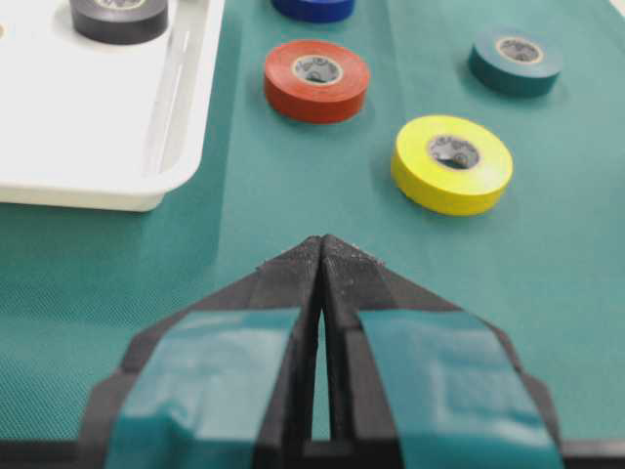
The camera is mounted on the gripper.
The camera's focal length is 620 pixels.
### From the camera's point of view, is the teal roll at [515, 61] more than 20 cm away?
Yes

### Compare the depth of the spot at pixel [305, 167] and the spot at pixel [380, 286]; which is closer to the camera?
The spot at pixel [380, 286]

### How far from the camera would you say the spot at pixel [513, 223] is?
Approximately 37.6 cm

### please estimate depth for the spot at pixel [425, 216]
Approximately 37.0 cm

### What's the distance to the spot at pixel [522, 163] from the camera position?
Approximately 41.6 cm

